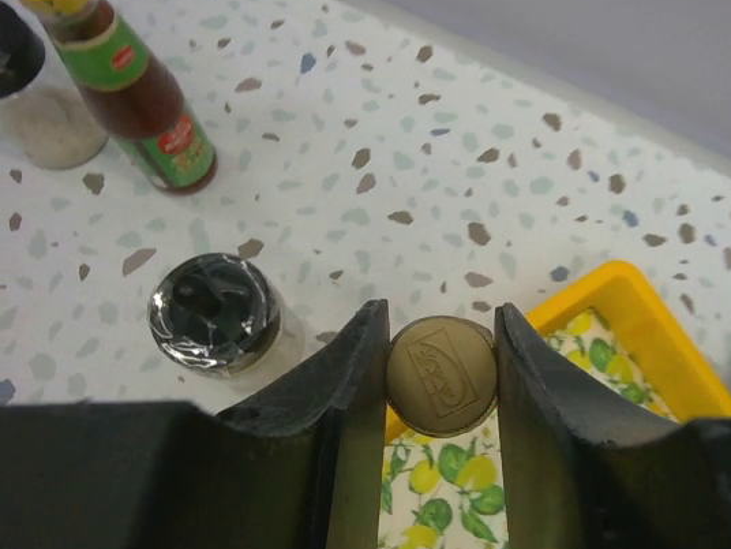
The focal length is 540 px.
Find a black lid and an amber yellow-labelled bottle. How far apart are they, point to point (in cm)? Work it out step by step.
Black lid: at (22, 49), depth ≈ 31.8 cm
Amber yellow-labelled bottle: at (131, 92), depth ≈ 29.9 cm
Difference in the image plane ≈ 8.4 cm
Depth difference = 31.8 − 29.9 = 1.9 cm
Straight-line distance = √(difference in the image plane² + depth difference²) = √(8.4² + 1.9²) = 8.6 cm
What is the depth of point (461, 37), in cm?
50.6
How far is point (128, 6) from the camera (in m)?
0.46
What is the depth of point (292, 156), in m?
0.43
